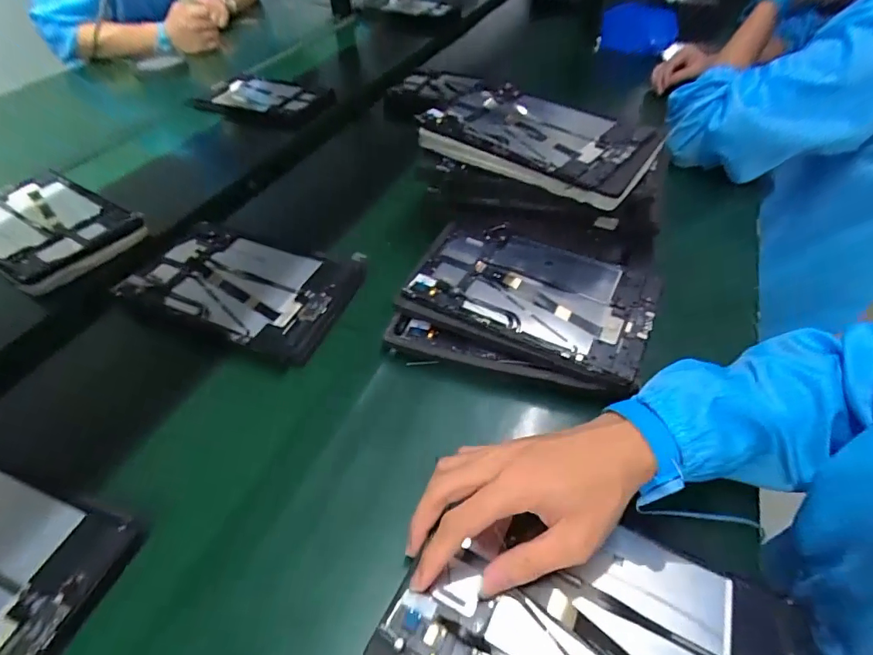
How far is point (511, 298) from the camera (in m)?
0.48
